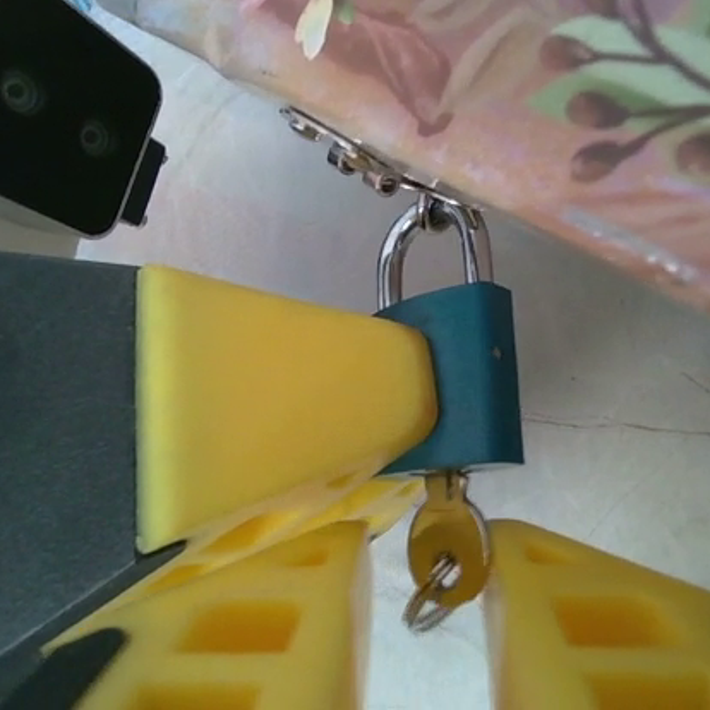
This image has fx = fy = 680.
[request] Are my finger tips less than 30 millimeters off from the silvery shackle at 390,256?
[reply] No
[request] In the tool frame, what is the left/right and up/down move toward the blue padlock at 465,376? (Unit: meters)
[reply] Right by 0.005 meters / up by 0.024 meters
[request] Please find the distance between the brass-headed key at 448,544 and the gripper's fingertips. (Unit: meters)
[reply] 0.006 meters
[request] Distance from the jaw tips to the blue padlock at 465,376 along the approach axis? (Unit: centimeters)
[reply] 0.8 centimeters
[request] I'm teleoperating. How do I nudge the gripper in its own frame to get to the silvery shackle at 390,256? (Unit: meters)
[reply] Left by 0.005 meters / up by 0.031 meters / forward by 0.033 meters
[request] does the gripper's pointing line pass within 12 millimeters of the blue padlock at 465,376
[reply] No
